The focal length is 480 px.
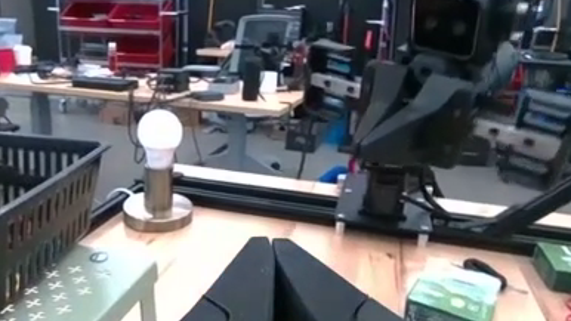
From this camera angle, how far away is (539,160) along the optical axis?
1.009ft

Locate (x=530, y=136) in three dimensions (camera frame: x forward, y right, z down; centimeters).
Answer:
(30.6, 14.5, -1.4)

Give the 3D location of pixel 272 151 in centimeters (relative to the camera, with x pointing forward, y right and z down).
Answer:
(329.6, -9.7, -5.8)

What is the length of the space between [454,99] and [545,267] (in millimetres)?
376

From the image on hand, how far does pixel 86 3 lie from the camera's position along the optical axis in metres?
4.61

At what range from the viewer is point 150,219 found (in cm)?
62.2

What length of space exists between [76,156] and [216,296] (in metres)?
0.21

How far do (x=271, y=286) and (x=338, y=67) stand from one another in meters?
0.31

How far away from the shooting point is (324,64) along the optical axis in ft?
1.22

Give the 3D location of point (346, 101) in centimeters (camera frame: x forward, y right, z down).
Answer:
(37.3, 4.5, -4.4)

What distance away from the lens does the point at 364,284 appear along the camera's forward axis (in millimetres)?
539

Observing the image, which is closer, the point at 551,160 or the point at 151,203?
the point at 551,160

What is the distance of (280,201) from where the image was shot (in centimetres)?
71.8

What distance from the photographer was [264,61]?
2.27 metres

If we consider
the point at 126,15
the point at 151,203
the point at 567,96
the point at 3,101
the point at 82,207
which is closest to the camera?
the point at 82,207

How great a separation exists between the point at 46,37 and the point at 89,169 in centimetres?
530.5

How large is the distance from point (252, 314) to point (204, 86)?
2108mm

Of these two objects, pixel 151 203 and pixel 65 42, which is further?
pixel 65 42

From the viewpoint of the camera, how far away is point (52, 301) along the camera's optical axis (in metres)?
0.20

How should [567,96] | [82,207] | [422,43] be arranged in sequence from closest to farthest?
[82,207] < [567,96] < [422,43]

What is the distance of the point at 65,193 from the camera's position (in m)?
0.22

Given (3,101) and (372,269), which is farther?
(3,101)

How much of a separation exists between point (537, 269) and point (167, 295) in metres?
0.43
